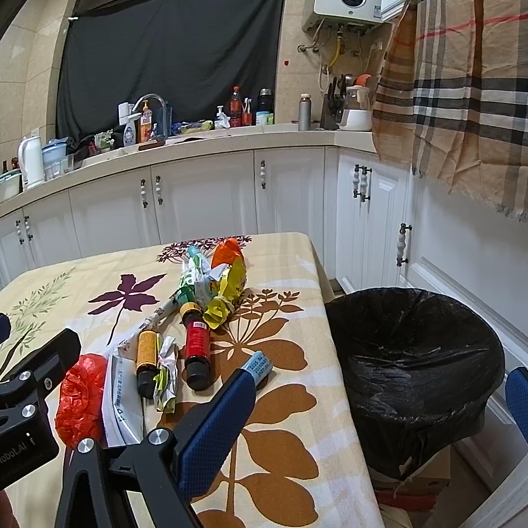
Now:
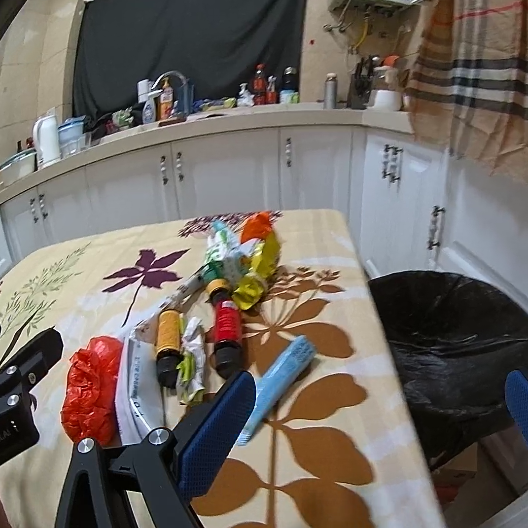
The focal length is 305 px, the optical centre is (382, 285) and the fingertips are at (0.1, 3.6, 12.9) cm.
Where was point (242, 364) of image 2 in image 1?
[210, 377]
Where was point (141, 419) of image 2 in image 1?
[124, 424]
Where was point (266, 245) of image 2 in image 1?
[233, 270]
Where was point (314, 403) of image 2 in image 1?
[270, 409]
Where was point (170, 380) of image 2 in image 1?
[148, 392]
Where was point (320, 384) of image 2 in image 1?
[276, 393]
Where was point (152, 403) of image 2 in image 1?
[133, 411]
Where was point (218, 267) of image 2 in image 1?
[190, 291]
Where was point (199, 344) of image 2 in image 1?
[173, 360]
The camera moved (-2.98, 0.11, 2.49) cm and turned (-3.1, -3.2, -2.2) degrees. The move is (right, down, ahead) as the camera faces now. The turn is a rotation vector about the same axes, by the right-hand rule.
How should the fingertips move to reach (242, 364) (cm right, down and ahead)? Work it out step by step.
Same point in image 1: (210, 377)
Lens distortion: too large to triangulate
Depth by eye ≈ 19.1 cm
Right of the camera ≈ -9.7 cm
Down from the camera ≈ 5.5 cm
From the fingertips = (right, down, depth) − fingertips = (-9.7, 5.5, 19.1) − (0.1, 3.6, 12.9) = (-9.8, 1.9, 6.2) cm
Between the fingers? no
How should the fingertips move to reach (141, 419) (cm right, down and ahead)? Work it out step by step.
Same point in image 1: (124, 424)
Lens distortion: too large to triangulate
Depth by eye ≈ 12.2 cm
Right of the camera ≈ -14.0 cm
Down from the camera ≈ 7.8 cm
From the fingertips = (right, down, depth) − fingertips = (-14.0, 7.8, 12.2) − (0.1, 3.6, 12.9) = (-14.1, 4.2, -0.7) cm
Between the fingers? no
